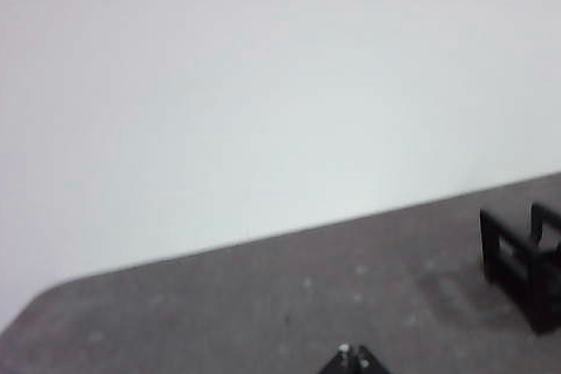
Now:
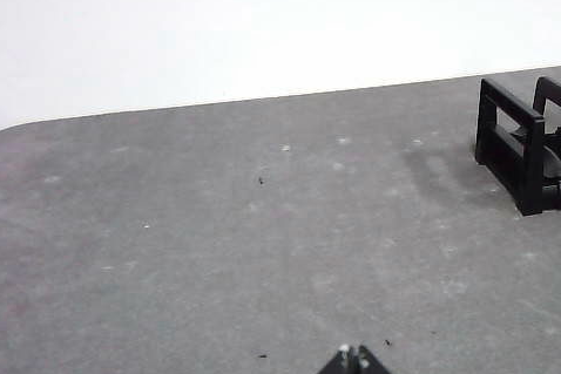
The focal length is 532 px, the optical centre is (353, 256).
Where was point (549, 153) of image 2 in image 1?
[552, 272]
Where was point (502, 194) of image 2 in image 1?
[516, 313]
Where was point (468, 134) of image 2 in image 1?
[477, 252]
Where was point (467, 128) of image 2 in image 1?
[475, 246]
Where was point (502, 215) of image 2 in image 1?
[518, 336]
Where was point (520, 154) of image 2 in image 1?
[524, 277]
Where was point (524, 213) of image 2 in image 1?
[537, 333]
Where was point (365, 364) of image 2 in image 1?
on the gripper
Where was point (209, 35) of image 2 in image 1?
[231, 186]
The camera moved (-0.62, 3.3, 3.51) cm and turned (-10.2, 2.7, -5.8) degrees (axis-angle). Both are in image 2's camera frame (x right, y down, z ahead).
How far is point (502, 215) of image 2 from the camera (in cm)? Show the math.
Match in image 1: (518, 336)
Lens distortion: small
Corrected for the turn = (518, 336) rotated by (10.2, -2.7, 5.8) degrees = (485, 255)
Parallax in y = 255 − 215 = 40 px
Pixels from centre = 255 − 256 = -1 px
Depth = (focal length × move down − pixels from centre × move ahead) / parallax = (532 × 3.3 − (-1) × 3.51) / 40 = (1755.6 − (-3.51)) / 40 = 1759.11 / 40 = 44.0 cm
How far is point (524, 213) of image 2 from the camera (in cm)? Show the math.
Match in image 1: (537, 333)
Lens distortion: small
Corrected for the turn = (537, 333) rotated by (10.2, -2.7, 5.8) degrees = (504, 254)
Parallax in y = 254 − 213 = 41 px
Pixels from centre = 254 − 256 = -2 px
Depth = (focal length × move down − pixels from centre × move ahead) / parallax = (532 × 3.3 − (-2) × 3.51) / 41 = (1755.6 − (-7.02)) / 41 = 1762.62 / 41 = 43.0 cm
